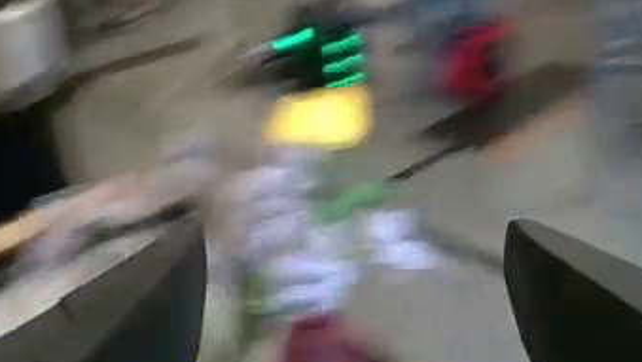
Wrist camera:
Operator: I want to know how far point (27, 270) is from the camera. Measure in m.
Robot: 0.853
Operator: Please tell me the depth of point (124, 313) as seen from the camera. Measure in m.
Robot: 0.072
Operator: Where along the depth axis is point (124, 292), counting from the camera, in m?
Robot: 0.077
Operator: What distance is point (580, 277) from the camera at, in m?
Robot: 0.088
